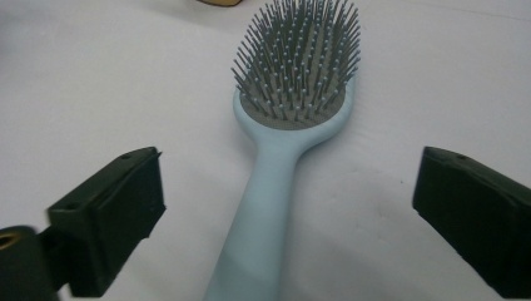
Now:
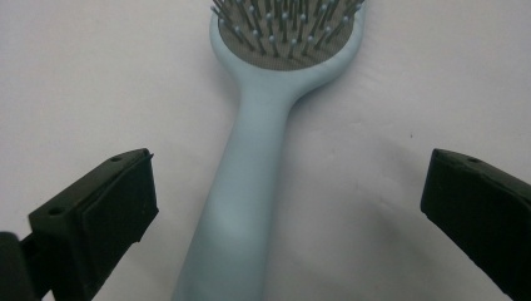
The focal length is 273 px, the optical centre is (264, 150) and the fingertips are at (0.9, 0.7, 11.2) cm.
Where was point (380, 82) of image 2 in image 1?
[371, 139]
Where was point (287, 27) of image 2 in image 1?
[293, 98]
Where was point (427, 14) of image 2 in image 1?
[406, 87]
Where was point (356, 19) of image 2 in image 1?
[346, 91]
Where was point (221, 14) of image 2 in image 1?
[242, 89]
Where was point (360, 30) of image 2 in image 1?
[350, 99]
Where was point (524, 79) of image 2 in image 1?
[493, 135]
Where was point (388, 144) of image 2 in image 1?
[382, 189]
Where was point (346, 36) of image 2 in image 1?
[339, 104]
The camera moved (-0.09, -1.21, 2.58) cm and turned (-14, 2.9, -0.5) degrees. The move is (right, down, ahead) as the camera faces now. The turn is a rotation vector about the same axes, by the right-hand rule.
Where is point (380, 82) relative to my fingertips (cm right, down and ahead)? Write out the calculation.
In image 1: (371, 139)
Lens distortion: small
With the camera's turn undone = (371, 139) rotated by (14, -2.9, 0.5) degrees = (360, 72)
Shift in x = 360 - 380 = -20 px
Pixels from centre = 360 - 264 = 96 px
Depth = (focal length × move right - pixels from centre × move ahead) / shift = (273 × (-0.09) - 96 × 2.58) / (-20) = (-24.57 - 247.68) / (-20) = -272.25 / (-20) = 13.6 cm
Right of the camera = (x - centre x) × depth / focal length = (380 - 264) × 13.6 / 273 = 5.8 cm
Down from the camera = (y - centre y) × depth / focal length = (82 - 150) × 13.6 / 273 = -3.4 cm
Offset = (right, down, depth) - fingertips = (5.8, -3.4, 13.6) - (0.9, 0.7, 11.2) = (4.9, -4.1, 2.4) cm
Between the fingers? no
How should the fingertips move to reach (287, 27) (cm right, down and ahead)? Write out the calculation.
In image 1: (293, 98)
Lens distortion: small
With the camera's turn undone = (293, 98) rotated by (14, -2.9, 0.5) degrees = (282, 25)
Shift in x = 282 - 287 = -5 px, too small to triangulate
Depth ≈ 11.3 cm
Right of the camera = (x - centre x) × depth / focal length = (287 - 264) × 11.3 / 273 = 1.0 cm
Down from the camera = (y - centre y) × depth / focal length = (27 - 150) × 11.3 / 273 = -5.1 cm
Offset = (right, down, depth) - fingertips = (1.0, -5.1, 11.3) - (0.9, 0.7, 11.2) = (0.1, -5.8, 0.1) cm
Between the fingers? no
